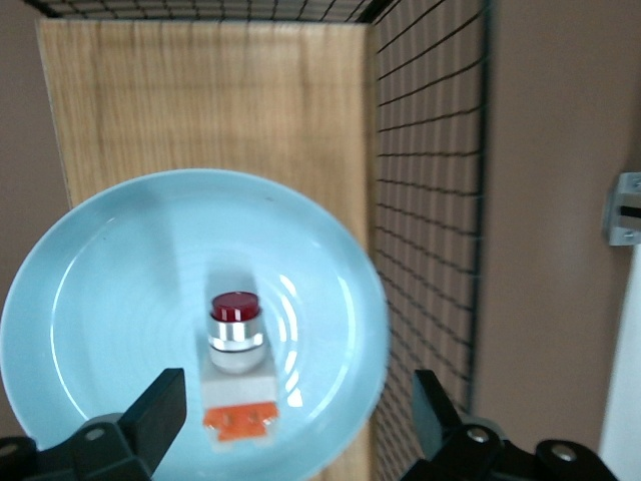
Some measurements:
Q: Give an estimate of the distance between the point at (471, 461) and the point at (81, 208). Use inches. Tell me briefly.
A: About 6.6 inches apart.
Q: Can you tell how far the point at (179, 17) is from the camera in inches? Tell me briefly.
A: Around 7.0 inches.
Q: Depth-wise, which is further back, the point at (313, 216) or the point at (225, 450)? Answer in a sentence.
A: I think the point at (225, 450).
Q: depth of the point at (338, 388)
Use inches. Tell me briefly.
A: Roughly 8.7 inches from the viewpoint.
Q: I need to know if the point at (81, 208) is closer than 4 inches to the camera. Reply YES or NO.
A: NO
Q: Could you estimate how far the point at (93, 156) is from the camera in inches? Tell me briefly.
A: Close to 7.0 inches.
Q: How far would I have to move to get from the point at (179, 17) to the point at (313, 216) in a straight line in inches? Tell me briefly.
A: Straight line: 4.4 inches.
